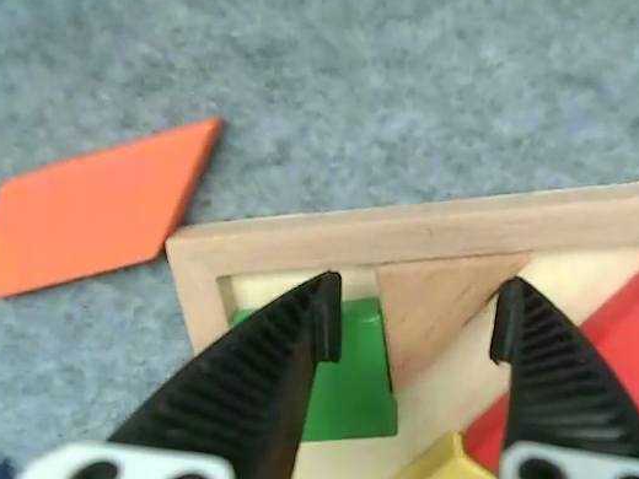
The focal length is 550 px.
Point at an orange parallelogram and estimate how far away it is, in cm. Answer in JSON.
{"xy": [92, 211], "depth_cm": 12.1}
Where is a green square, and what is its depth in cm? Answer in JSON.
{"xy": [352, 387], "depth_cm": 12.9}
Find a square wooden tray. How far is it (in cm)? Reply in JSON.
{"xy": [460, 225], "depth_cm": 11.8}
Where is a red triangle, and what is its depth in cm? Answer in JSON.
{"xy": [613, 338], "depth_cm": 12.3}
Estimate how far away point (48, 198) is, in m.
0.121
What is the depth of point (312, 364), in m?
0.109
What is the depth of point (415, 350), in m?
0.130
